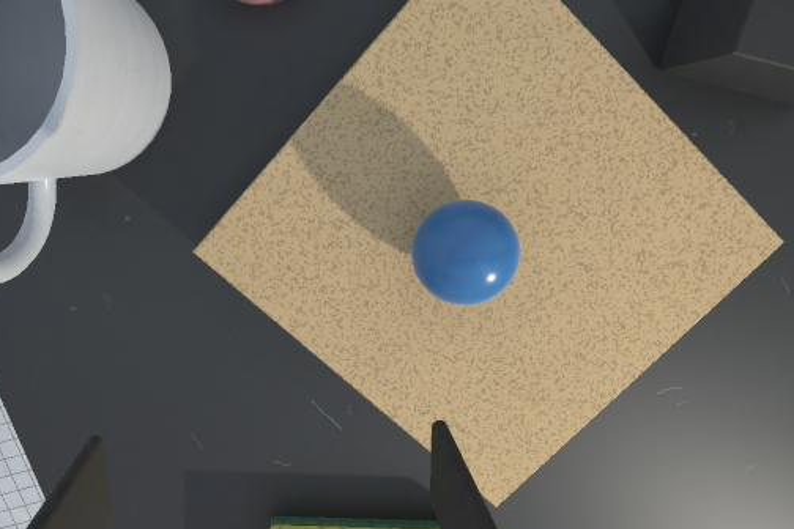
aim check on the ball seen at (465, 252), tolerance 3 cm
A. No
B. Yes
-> A. No
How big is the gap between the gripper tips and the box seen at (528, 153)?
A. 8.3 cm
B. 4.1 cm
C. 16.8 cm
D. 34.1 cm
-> C. 16.8 cm
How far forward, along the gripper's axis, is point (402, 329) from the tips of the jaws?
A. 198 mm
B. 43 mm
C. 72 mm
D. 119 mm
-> D. 119 mm
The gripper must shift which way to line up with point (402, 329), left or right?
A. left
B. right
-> B. right
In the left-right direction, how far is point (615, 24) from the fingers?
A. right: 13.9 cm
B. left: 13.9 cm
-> A. right: 13.9 cm
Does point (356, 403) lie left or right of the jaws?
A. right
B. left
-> A. right
